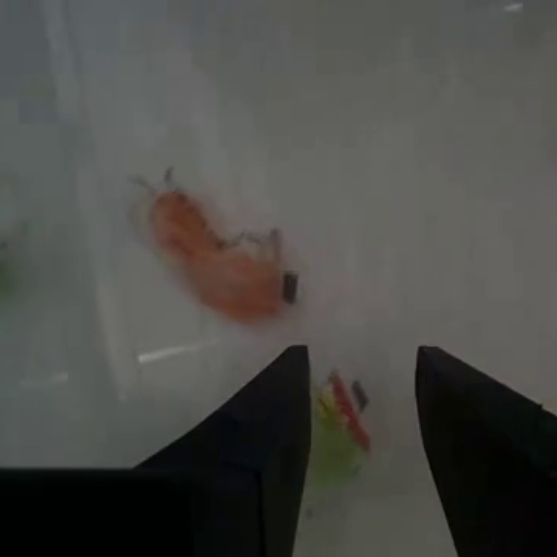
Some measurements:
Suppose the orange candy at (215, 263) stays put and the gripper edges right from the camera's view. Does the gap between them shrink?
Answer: no
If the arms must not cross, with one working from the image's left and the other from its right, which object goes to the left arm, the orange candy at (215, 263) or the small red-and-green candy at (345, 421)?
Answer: the orange candy
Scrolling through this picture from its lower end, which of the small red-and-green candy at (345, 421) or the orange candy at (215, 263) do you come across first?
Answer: the small red-and-green candy
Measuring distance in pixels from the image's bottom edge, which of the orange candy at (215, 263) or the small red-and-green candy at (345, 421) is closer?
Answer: the small red-and-green candy
